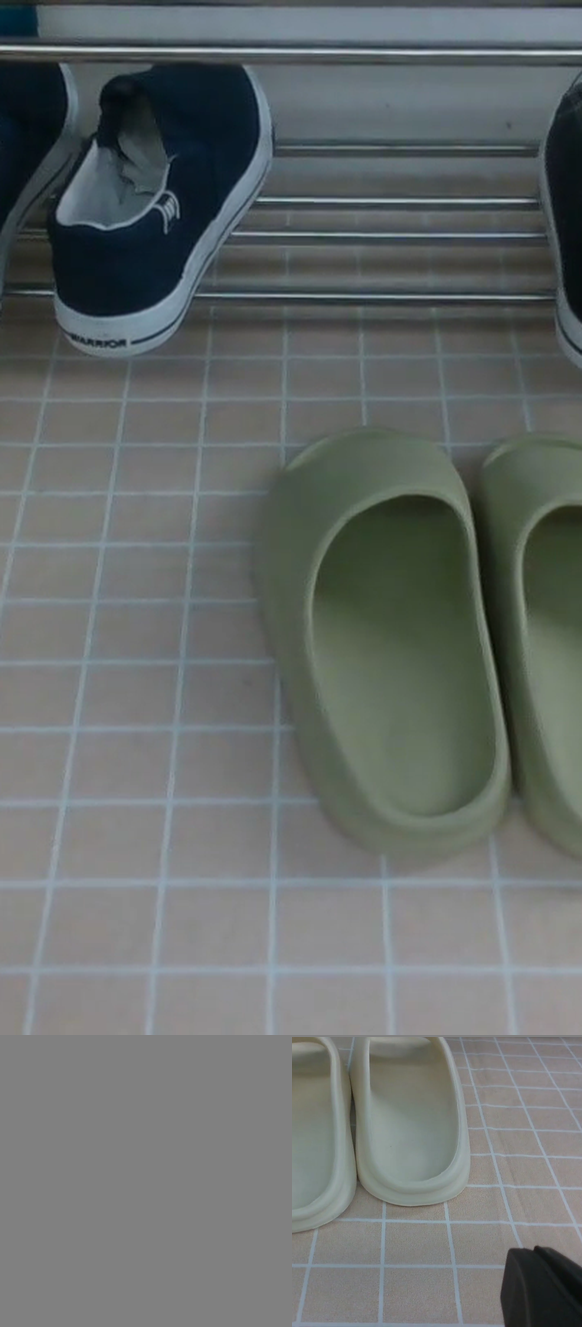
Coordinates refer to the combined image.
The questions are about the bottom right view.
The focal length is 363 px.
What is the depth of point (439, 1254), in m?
0.261
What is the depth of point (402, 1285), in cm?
24.2
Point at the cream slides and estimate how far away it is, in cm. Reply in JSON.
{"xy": [409, 1125], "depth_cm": 33.5}
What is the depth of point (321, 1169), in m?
0.295
